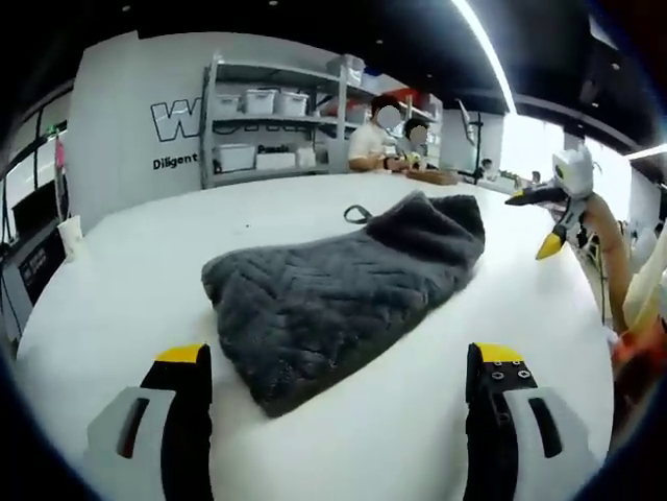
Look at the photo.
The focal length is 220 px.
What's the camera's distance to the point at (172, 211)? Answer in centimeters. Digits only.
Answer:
50.4
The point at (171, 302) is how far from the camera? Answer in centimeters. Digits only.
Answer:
17.8
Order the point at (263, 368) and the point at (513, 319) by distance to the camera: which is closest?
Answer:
point at (263, 368)
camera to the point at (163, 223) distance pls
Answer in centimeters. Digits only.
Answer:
40.3
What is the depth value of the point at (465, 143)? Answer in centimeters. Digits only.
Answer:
460.6
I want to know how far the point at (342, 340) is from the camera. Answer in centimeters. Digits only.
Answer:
13.3
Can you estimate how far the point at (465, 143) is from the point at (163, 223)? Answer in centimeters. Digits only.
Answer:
626.6
